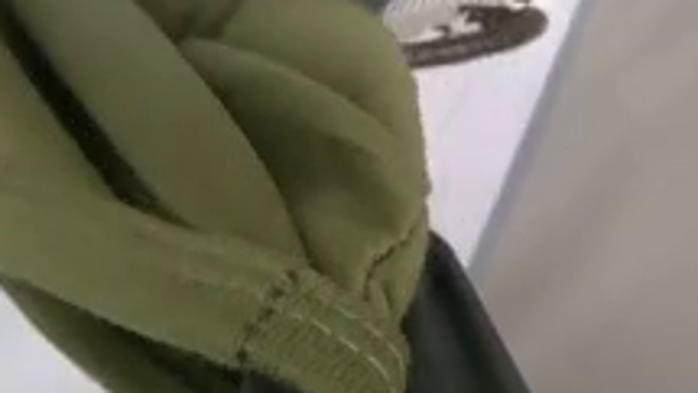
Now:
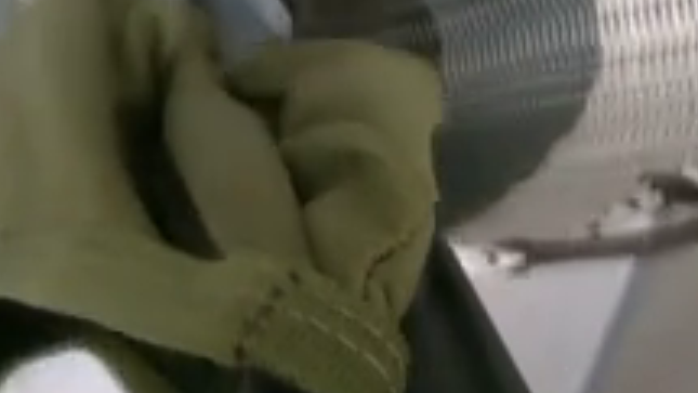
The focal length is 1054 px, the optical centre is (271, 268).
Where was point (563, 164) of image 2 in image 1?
[406, 9]
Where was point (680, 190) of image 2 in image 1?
[494, 12]
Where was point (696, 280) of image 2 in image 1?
[566, 189]
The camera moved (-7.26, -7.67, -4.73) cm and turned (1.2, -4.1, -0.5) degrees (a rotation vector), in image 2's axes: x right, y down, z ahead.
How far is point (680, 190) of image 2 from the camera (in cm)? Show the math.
Same point in image 1: (494, 12)
Lens distortion: small
Corrected for the turn = (494, 12) rotated by (-1.2, 4.1, 0.5) degrees = (575, 33)
Disparity in y = 33 - 190 = -157 px
Pixels from centre = 33 - 268 = -235 px
Depth = (focal length × move down - pixels from centre × move ahead) / disparity = (1054 × (-7.67) - (-235) × (-4.73)) / (-157) = (-8084.18 - 1111.55) / (-157) = -9195.73 / (-157) = 58.6 cm
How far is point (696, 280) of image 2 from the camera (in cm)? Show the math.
Same point in image 1: (566, 189)
Lens distortion: small
Corrected for the turn = (566, 189) rotated by (-1.2, 4.1, 0.5) degrees = (649, 213)
Disparity in y = 213 - 280 = -67 px
Pixels from centre = 213 - 268 = -55 px
Depth = (focal length × move down - pixels from centre × move ahead) / disparity = (1054 × (-7.67) - (-55) × (-4.73)) / (-67) = (-8084.18 - 260.15) / (-67) = -8344.33 / (-67) = 124.5 cm
